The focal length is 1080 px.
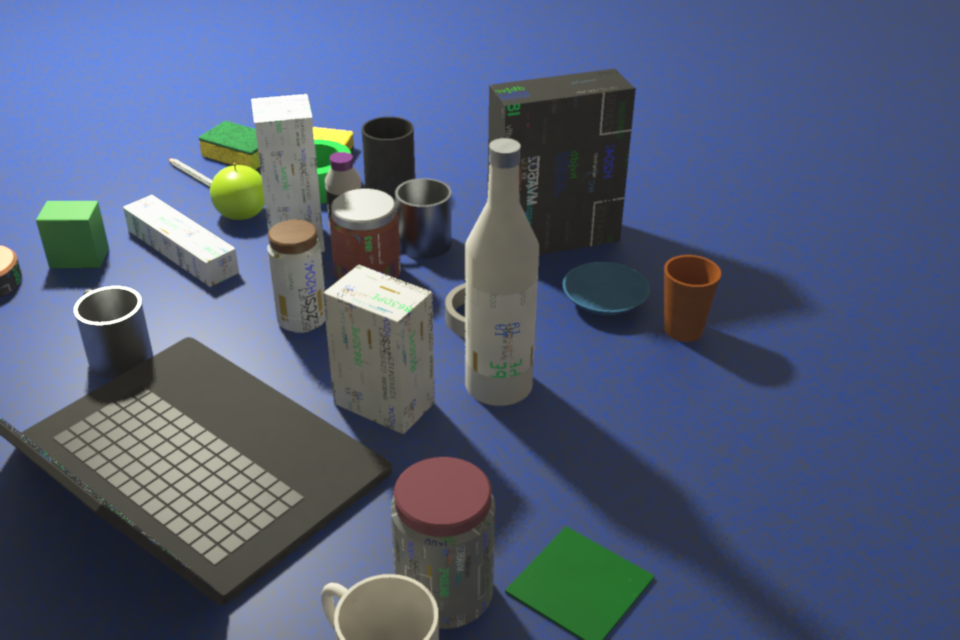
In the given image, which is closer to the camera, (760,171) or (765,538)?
(765,538)

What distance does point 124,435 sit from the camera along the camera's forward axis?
112.9 centimetres

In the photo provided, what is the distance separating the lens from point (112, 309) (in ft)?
4.097

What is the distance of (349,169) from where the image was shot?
4.665 ft

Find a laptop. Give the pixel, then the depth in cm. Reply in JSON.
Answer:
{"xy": [203, 465], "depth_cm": 109.6}

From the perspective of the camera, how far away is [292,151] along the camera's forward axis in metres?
1.339

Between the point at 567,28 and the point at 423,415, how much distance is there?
1135mm

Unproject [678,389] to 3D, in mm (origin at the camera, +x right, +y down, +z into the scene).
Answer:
(224, 79, 1216)

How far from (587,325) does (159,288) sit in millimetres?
543

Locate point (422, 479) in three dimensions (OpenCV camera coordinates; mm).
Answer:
(-49, 135, 914)

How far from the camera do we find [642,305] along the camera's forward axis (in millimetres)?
1345

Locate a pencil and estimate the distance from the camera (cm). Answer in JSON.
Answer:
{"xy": [191, 172], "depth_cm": 158.8}

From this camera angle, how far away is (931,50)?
1.998m

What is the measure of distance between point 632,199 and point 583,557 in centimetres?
68.1

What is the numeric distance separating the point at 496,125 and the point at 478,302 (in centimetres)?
31.2

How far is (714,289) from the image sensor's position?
124.4 cm

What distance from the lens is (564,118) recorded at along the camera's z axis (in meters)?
1.322

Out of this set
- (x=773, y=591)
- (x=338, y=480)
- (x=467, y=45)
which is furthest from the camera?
(x=467, y=45)

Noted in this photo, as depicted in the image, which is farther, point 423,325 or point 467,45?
point 467,45
